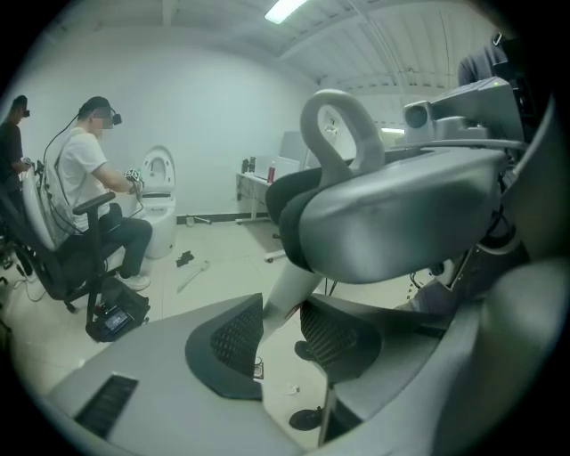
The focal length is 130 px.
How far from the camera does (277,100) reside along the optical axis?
1618 millimetres

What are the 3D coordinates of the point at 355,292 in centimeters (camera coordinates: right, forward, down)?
(76.1, 116.8, 70.9)

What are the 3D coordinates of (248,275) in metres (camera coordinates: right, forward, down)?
(-0.288, 1.153, 0.480)

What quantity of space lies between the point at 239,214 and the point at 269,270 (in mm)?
1177

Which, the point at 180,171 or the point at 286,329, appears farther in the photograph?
the point at 180,171

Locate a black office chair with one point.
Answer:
(62, 264)

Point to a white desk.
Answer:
(256, 182)

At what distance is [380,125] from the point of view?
280.2cm

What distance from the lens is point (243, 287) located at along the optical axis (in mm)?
1018

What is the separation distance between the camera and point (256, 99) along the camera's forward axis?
1.47 metres

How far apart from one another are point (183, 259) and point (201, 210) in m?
0.87

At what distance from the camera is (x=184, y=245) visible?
1.28 metres

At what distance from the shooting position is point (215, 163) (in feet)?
5.26

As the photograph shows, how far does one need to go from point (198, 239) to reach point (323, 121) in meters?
2.76

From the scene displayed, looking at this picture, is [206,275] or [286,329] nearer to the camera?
[286,329]

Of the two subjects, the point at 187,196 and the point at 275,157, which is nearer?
the point at 275,157

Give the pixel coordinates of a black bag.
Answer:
(117,314)

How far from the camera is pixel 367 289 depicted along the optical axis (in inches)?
48.09

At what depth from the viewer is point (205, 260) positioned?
1158 millimetres

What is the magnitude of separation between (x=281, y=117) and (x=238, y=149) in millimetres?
885

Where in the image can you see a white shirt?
(83, 174)
